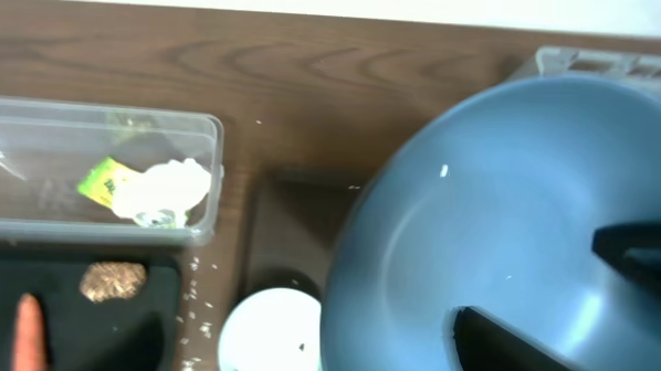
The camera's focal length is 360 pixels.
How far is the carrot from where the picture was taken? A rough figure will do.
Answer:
Maybe 35 cm.
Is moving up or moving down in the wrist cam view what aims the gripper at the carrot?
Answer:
Head down to aim at the carrot.
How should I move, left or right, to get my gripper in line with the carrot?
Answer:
Left, judging by the image.
